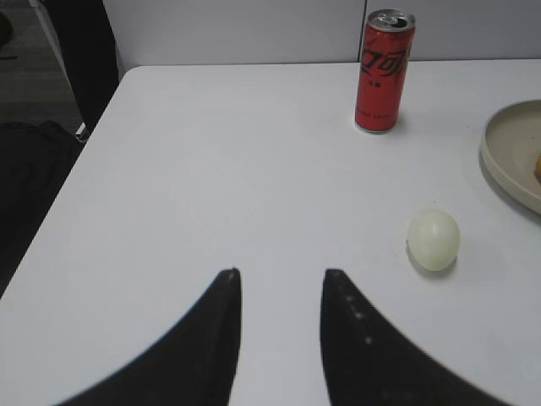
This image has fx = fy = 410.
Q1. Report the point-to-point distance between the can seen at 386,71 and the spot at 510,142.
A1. 6.3 in

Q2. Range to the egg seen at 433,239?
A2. 14.0 in

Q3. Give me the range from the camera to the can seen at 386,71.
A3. 18.4 in

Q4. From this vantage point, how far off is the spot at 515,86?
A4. 22.4 in

